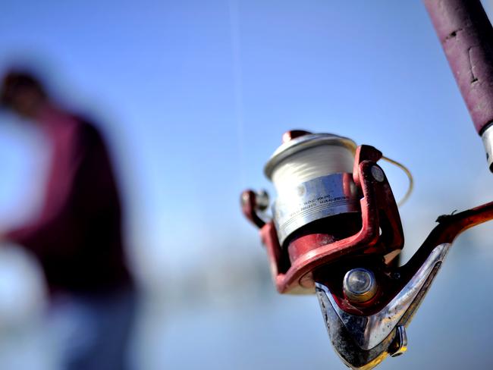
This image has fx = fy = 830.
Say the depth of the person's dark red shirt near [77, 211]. 2.67 m
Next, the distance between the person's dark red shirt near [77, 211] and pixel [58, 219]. 0.07 m
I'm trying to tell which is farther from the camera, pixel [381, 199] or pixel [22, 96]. pixel [22, 96]
